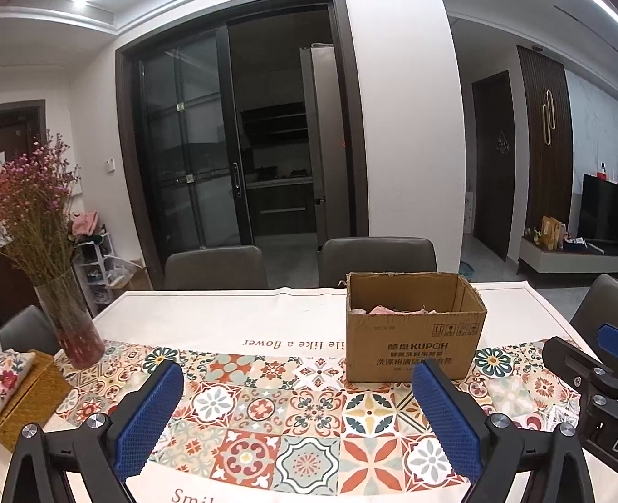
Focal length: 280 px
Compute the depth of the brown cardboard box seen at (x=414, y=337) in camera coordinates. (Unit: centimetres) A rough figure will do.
Depth: 40 cm.
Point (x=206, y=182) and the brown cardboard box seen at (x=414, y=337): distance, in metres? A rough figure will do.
approx 1.63 m
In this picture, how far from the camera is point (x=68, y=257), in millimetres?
Roughly 482 mm.
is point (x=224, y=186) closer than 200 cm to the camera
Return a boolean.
true
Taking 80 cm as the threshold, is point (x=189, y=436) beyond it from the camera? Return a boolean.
false
